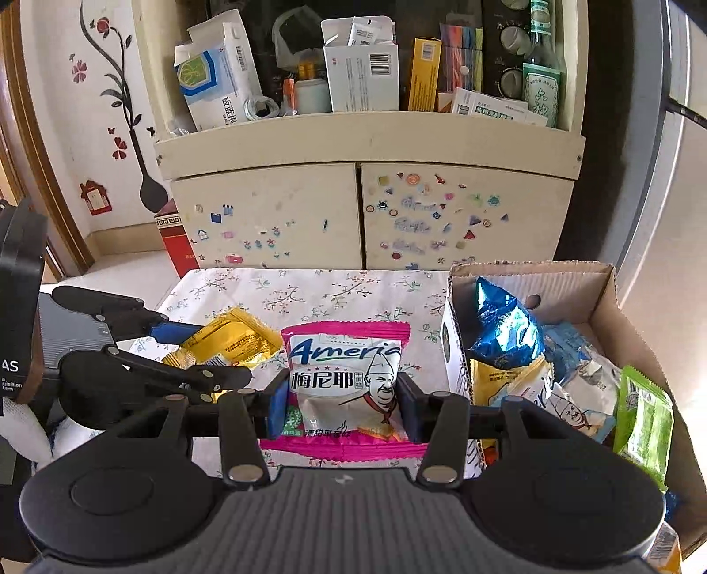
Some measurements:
> Estimate the camera's range to the blue bag located at column 504, row 331.
23.1 centimeters
> dist point column 232, row 82 to the blue bag located at column 504, row 331?
38.9 centimeters
> Point column 232, row 82 — depth?
31.1 centimeters
> camera to point column 406, row 36 distance pls
29.3 centimeters
> What's the range from the camera to point column 401, row 499?
5.0 centimeters
> quick check: point column 435, row 46 or point column 391, row 330 closer to cam?
Point column 391, row 330
> What is the depth value of point column 324, row 367?
12.2 centimeters
